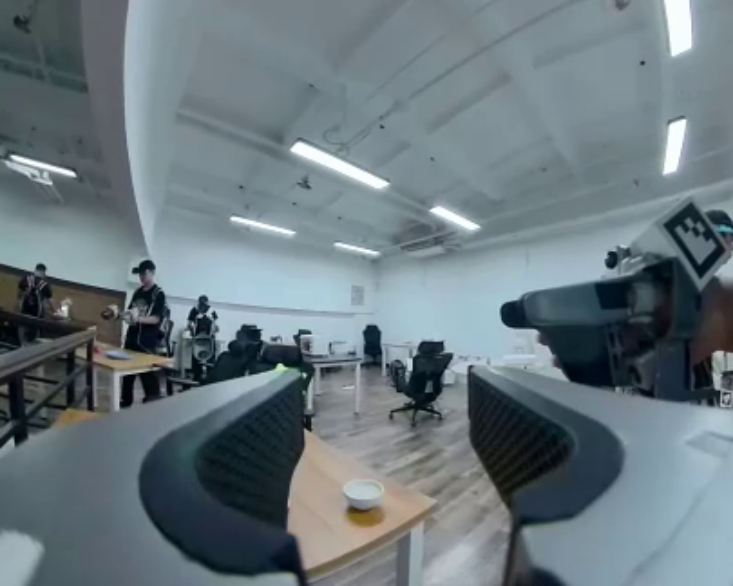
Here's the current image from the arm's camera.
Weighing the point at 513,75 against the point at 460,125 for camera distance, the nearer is the point at 513,75.
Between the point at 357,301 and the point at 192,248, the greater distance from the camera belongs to the point at 357,301.
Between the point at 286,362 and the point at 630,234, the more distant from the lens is the point at 630,234.
